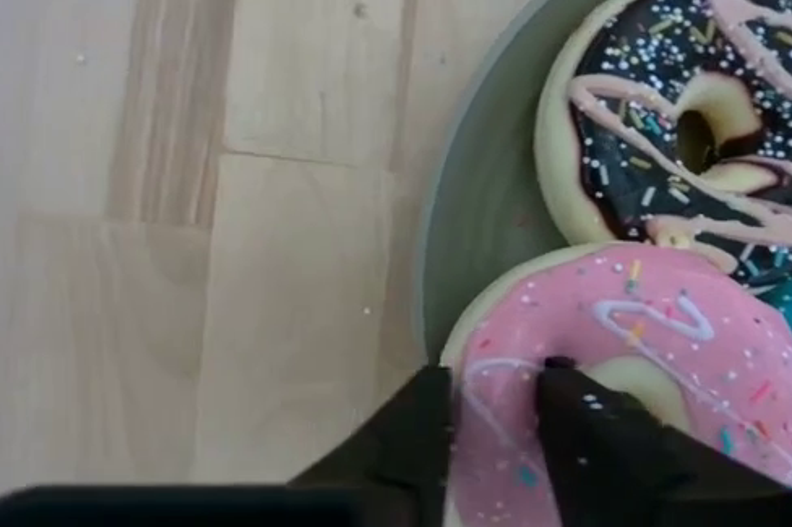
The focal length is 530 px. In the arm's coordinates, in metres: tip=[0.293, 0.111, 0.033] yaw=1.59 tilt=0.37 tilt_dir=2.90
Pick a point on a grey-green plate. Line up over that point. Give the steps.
Grey-green plate: pixel (490, 229)
Spot straight below the gripper: (495, 377)
Error right in the picture ~ 0.005 m
Error up in the picture ~ 0.034 m
Picture right, in the arm's axes = (cos(yaw), sin(yaw)) = (cos(1.59), sin(1.59)) = (-0.019, 1.000)
Picture up, in the arm's axes = (-sin(yaw), cos(yaw)) = (-1.000, -0.019)
Move = error right * picture right + error up * picture up = 0.005 * (-0.019, 1.000) + 0.034 * (-1.000, -0.019) = (-0.034, 0.004) m
Goal = tip + move = (0.293, 0.111) + (-0.034, 0.004) = (0.259, 0.115) m
Distance to move = sqrt((-0.034)**2 + 0.004**2) = 0.034 m
Lined up to begin with (within 0.02 m)? 0.034 >= 0.02, so no
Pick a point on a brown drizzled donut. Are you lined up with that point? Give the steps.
Brown drizzled donut: pixel (739, 60)
Spot straight below the gripper: (495, 377)
Error right in the picture ~ 0.056 m
Error up in the picture ~ 0.070 m
Picture right, in the arm's axes = (cos(yaw), sin(yaw)) = (cos(1.59), sin(1.59)) = (-0.019, 1.000)
Picture up, in the arm's axes = (-sin(yaw), cos(yaw)) = (-1.000, -0.019)
Move = error right * picture right + error up * picture up = 0.056 * (-0.019, 1.000) + 0.070 * (-1.000, -0.019) = (-0.071, 0.055) m
Goal = tip + move = (0.293, 0.111) + (-0.071, 0.055) = (0.222, 0.166) m
Distance to move = sqrt((-0.071)**2 + 0.055**2) = 0.090 m
Lined up (within 0.02 m)? 0.090 >= 0.02, so no
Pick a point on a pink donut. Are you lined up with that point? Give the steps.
Pink donut: pixel (598, 304)
Spot straight below the gripper: (495, 377)
Error right in the picture ~ 0.015 m
Error up in the picture ~ 0.016 m
Picture right, in the arm's axes = (cos(yaw), sin(yaw)) = (cos(1.59), sin(1.59)) = (-0.019, 1.000)
Picture up, in the arm's axes = (-sin(yaw), cos(yaw)) = (-1.000, -0.019)
Move = error right * picture right + error up * picture up = 0.015 * (-0.019, 1.000) + 0.016 * (-1.000, -0.019) = (-0.016, 0.015) m
Goal = tip + move = (0.293, 0.111) + (-0.016, 0.015) = (0.277, 0.126) m
Distance to move = sqrt((-0.016)**2 + 0.015**2) = 0.022 m
Lined up (within 0.02 m)? 0.022 >= 0.02, so no
